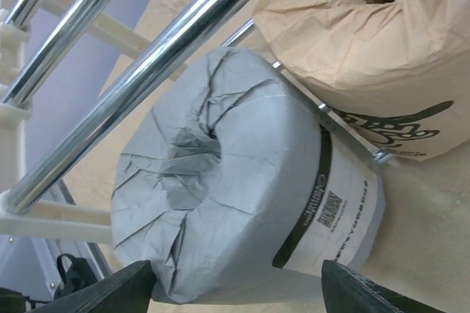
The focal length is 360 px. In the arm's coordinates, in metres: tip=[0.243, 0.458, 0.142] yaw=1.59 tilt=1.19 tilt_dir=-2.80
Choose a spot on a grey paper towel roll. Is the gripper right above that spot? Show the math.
Grey paper towel roll: at (237, 196)
Where the gripper would land: (233, 264)
Gap right in the picture ≈ 0.017 m
Gap up in the picture ≈ 0.022 m
Picture right, in the arm's axes = (cos(yaw), sin(yaw)) = (cos(1.59), sin(1.59)) = (-0.019, 1.000)
Picture up, in the arm's axes = (-sin(yaw), cos(yaw)) = (-1.000, -0.019)
Move = gap right × picture right + gap up × picture up = 0.017 × (-0.019, 1.000) + 0.022 × (-1.000, -0.019) = (-0.022, 0.017) m
Goal = tip + move = (0.243, 0.458) + (-0.022, 0.017) = (0.221, 0.475) m
Distance to move = √((-0.022)² + 0.017²) = 0.028 m
Lined up (within 0.02 m)? 0.028 ≥ 0.02, so no
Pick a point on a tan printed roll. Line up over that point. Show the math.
Tan printed roll: at (419, 65)
Where the gripper would land: (233, 264)
Gap right in the picture ≈ 0.083 m
Gap up in the picture ≈ 0.048 m
Picture right, in the arm's axes = (cos(yaw), sin(yaw)) = (cos(1.59), sin(1.59)) = (-0.019, 1.000)
Picture up, in the arm's axes = (-sin(yaw), cos(yaw)) = (-1.000, -0.019)
Move = gap right × picture right + gap up × picture up = 0.083 × (-0.019, 1.000) + 0.048 × (-1.000, -0.019) = (-0.050, 0.082) m
Goal = tip + move = (0.243, 0.458) + (-0.050, 0.082) = (0.193, 0.540) m
Distance to move = √((-0.050)² + 0.082²) = 0.096 m
Lined up before moving (within 0.02 m)? 0.096 ≥ 0.02, so no
